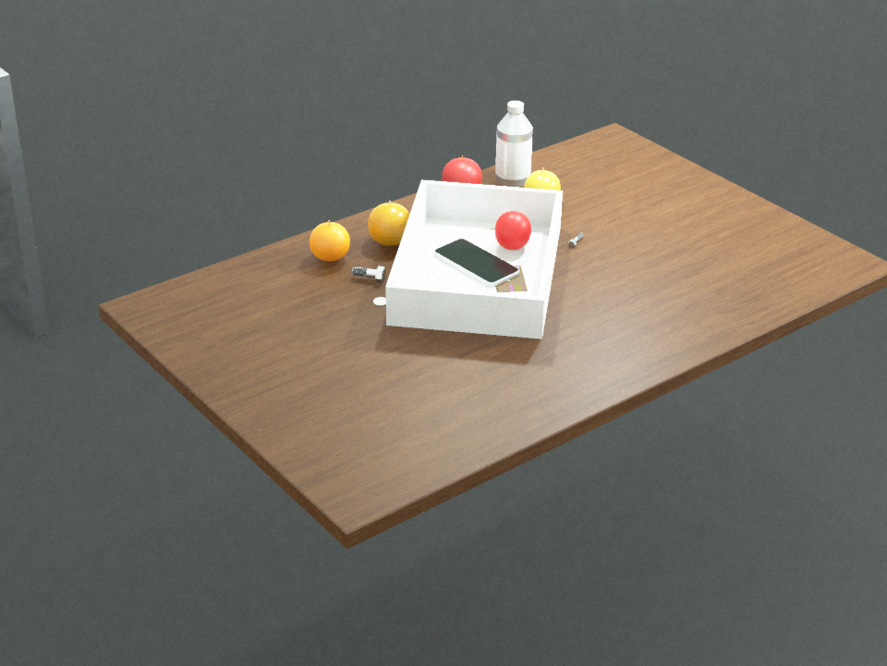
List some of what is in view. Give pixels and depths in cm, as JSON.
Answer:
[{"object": "bolt", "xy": [370, 273], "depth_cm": 266.4}]

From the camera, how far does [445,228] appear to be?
2825mm

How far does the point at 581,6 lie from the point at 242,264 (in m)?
3.65

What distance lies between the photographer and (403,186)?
478.0 cm

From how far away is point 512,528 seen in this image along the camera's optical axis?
3.43 meters

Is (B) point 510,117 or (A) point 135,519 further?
(A) point 135,519

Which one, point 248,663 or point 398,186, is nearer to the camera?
point 248,663

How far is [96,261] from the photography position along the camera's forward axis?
4380 millimetres

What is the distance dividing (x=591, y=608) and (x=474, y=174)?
964 millimetres

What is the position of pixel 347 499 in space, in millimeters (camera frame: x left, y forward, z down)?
(136, 2179, 235)

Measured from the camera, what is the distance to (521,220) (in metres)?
2.72

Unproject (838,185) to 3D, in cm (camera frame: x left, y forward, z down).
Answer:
(-123.8, 481.7, -46.2)

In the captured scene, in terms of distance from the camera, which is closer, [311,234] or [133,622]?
[311,234]

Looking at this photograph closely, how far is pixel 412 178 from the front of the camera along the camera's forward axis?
15.838ft

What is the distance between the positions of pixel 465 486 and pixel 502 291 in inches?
20.00

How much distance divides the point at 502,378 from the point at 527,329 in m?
0.13

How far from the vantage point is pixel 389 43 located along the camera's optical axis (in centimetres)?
573.0

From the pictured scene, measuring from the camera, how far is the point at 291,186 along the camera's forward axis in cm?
477.2
